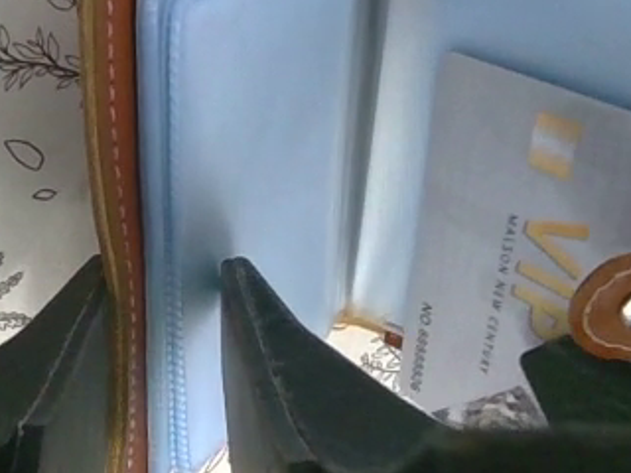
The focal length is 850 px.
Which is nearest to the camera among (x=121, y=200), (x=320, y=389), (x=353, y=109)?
(x=320, y=389)

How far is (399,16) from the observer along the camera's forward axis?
15.8cm

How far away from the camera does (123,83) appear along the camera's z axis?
112 millimetres

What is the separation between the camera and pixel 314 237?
171 millimetres

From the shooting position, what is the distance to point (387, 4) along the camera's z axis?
0.519 feet

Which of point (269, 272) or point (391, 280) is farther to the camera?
point (391, 280)

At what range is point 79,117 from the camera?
5.60 inches

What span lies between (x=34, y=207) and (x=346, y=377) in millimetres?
75

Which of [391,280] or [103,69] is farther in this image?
[391,280]

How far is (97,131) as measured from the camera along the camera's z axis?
0.113 meters

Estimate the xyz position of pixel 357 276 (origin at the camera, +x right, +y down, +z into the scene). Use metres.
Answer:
(0.008, 0.009, 0.191)

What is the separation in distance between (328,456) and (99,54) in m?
0.063

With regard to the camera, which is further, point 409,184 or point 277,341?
point 409,184

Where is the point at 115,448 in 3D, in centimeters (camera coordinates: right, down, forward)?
(-3.4, 3.6, 14.3)

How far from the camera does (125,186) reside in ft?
0.389

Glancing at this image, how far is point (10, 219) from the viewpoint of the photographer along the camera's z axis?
0.142 metres

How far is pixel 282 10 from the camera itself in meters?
0.134

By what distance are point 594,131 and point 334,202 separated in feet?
0.166

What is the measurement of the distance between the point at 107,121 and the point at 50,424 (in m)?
0.050

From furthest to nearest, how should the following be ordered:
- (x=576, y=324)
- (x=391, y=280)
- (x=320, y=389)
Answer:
(x=391, y=280) → (x=576, y=324) → (x=320, y=389)

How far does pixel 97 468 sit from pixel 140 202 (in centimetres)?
3.8

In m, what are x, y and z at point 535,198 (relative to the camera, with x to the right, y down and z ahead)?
(0.038, -0.007, 0.158)

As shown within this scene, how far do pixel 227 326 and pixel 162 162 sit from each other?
0.028 metres
